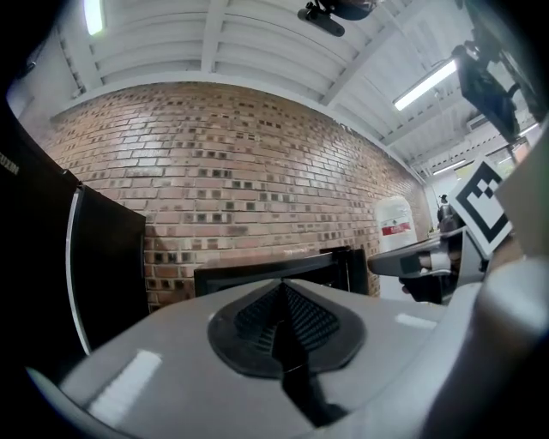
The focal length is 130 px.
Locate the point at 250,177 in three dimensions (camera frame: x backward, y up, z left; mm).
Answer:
(-686, 219, 144)

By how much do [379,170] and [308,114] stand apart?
1.18 metres

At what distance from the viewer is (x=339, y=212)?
2.917ft

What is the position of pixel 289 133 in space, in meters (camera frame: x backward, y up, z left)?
(-0.888, 0.649, -0.102)

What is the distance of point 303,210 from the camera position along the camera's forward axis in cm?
76.9

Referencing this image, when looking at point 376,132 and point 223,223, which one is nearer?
point 223,223

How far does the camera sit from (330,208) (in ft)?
2.83

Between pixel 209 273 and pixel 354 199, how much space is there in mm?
1149

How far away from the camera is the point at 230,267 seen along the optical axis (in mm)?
219

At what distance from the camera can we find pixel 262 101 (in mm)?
878

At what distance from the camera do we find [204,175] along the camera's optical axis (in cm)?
59.5

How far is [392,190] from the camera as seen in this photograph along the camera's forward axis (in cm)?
145.6

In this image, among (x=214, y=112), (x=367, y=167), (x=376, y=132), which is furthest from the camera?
(x=376, y=132)

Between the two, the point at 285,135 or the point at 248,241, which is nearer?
the point at 248,241

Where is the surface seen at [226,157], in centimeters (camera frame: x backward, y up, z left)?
(-65.8, 33.8, 28.0)

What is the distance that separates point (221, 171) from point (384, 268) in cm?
73.0

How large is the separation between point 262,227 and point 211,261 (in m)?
0.29

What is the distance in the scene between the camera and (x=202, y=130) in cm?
63.4

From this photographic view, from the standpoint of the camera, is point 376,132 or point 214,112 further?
point 376,132

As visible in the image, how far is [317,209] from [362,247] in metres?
0.52

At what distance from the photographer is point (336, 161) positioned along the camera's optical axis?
1028 mm

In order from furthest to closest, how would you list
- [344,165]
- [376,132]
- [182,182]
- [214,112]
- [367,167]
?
[376,132] > [367,167] > [344,165] > [214,112] > [182,182]

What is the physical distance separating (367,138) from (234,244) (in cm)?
229.0
